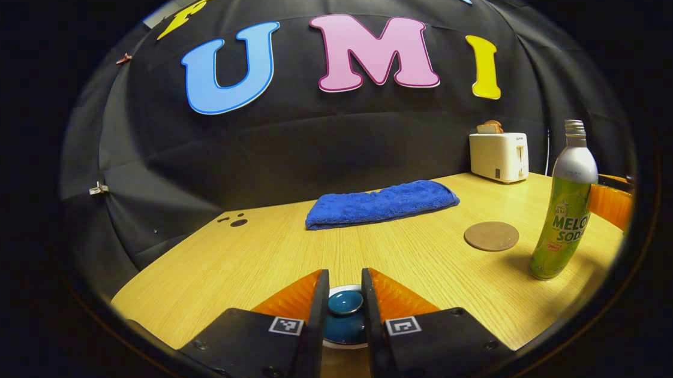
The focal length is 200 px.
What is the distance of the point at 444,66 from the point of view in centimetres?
41.1

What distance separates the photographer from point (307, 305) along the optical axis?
0.302 feet

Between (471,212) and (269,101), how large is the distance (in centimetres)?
57.4

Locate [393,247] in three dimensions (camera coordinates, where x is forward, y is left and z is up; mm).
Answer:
(273, -87, -104)

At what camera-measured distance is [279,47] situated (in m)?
0.37

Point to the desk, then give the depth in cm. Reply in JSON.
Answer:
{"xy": [406, 257], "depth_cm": 23.8}

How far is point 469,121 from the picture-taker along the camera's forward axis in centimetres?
49.5

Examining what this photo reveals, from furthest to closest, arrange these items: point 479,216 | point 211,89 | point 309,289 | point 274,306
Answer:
point 211,89 → point 479,216 → point 309,289 → point 274,306

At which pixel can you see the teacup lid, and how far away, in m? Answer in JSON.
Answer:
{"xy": [345, 302], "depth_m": 0.106}

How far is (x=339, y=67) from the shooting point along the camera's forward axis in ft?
1.36

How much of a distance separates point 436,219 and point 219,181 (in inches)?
24.15

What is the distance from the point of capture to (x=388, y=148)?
52.6 cm

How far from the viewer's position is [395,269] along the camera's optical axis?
217 millimetres

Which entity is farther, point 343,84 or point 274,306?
point 343,84

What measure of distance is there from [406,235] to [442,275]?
5.01 inches

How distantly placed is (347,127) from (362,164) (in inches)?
5.03

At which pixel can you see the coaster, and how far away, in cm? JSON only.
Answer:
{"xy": [490, 236], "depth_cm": 21.1}

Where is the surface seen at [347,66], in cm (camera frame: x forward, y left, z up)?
(41.5, -2.6, 37.5)

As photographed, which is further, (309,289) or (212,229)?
(212,229)

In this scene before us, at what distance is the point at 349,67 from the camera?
417mm
